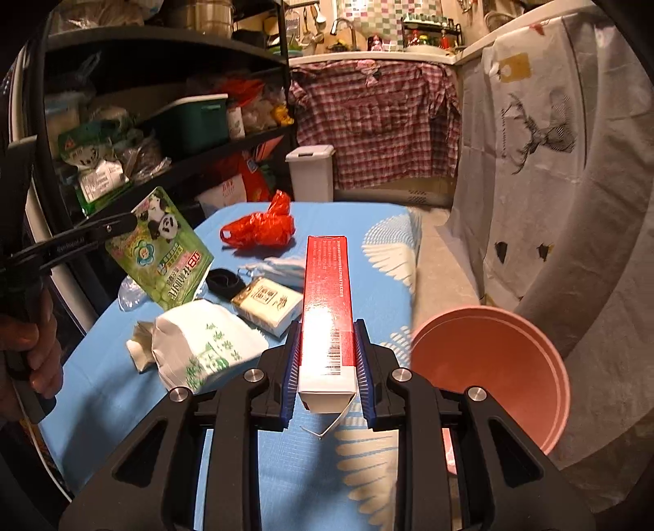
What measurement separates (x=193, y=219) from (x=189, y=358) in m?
0.584

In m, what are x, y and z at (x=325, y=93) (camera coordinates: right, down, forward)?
(-0.006, -0.833, 0.988)

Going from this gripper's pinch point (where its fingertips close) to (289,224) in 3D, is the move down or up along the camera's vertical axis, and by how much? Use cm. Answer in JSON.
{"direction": "up", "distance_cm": 10.8}

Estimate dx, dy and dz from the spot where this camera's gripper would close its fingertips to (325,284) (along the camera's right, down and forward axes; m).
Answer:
(-0.002, -0.028, 0.007)

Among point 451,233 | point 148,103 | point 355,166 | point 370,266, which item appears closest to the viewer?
point 370,266

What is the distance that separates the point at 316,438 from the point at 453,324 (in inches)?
9.92

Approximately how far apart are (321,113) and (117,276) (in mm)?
1090

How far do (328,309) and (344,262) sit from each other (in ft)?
0.112

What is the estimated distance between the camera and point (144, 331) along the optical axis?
0.220 metres

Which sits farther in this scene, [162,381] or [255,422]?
[162,381]

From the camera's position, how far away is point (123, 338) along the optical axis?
26.4 cm

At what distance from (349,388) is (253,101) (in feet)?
3.515

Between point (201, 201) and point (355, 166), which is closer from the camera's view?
point (201, 201)

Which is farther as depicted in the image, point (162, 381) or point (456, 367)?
point (456, 367)

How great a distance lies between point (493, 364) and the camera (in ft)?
1.074

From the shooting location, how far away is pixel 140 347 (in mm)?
234

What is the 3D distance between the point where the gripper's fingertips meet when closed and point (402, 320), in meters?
0.169

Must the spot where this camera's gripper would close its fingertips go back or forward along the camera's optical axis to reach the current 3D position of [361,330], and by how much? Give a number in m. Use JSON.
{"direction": "back", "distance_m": 0.020}

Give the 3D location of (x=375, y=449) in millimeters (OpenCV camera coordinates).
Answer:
(39, 146, 161)

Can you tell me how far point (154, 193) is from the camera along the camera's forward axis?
0.210 m

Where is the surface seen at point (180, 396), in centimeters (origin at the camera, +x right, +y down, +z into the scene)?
(-4.7, 4.1, 6.3)

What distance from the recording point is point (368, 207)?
1.769 feet

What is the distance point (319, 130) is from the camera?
1.113 metres

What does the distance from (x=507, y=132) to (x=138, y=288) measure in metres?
0.784

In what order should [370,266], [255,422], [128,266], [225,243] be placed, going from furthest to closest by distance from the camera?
[225,243]
[370,266]
[128,266]
[255,422]

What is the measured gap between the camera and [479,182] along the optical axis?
0.715 metres

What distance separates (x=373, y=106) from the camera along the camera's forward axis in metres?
0.990
